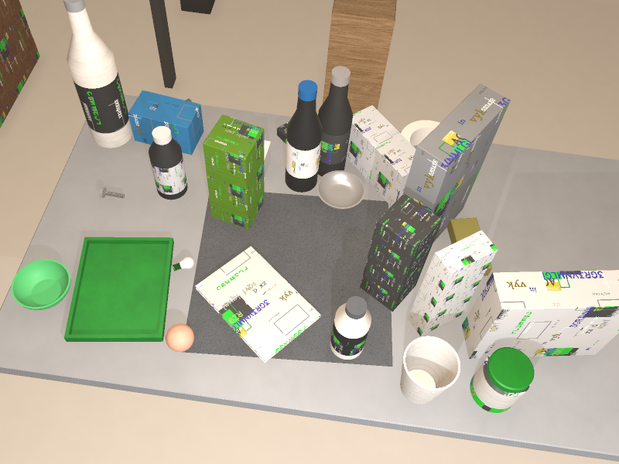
In this image, is the bottle at column 167, row 164 over 200 centimeters away from the camera?
a: Yes
b: No
b
Say which is nearer to the lens: the bowl at column 340, row 189 or the box at column 398, row 251.
a: the bowl
b: the box
b
Looking at this photo, is the book at column 258, row 303 or the spot at pixel column 444, row 460 farther from where the picture was taken?
a: the book at column 258, row 303
b: the spot at pixel column 444, row 460
b
Is the spot at pixel column 336, row 145 out past 170 centimeters from the camera?
a: Yes
b: No
b
how far is it the book at column 258, row 303 to the box at column 398, row 251
a: 39.4 centimeters
b: 61.2 centimeters
c: 95.1 centimeters
d: 25.3 centimeters
d
Can you tell how far the spot at pixel column 490, row 254 is from the camera?
a: 86.3 centimeters
b: 229.8 centimeters
c: 140.8 centimeters
a
